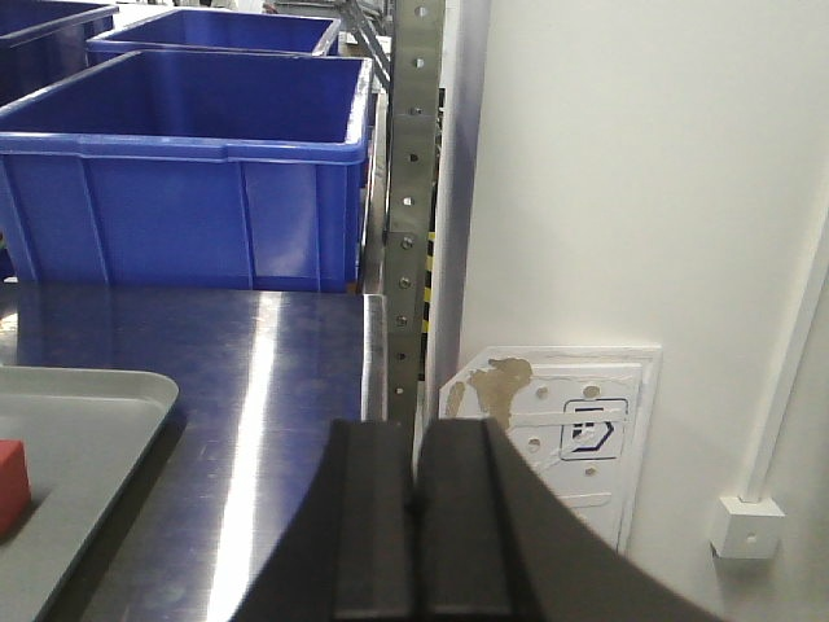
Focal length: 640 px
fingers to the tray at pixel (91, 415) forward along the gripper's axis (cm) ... 23.7
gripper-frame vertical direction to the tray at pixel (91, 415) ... down
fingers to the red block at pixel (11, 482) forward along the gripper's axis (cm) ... 14.7
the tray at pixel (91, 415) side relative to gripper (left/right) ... left
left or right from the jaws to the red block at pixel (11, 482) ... left
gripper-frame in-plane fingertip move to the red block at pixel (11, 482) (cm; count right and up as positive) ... (-18.5, -12.0)
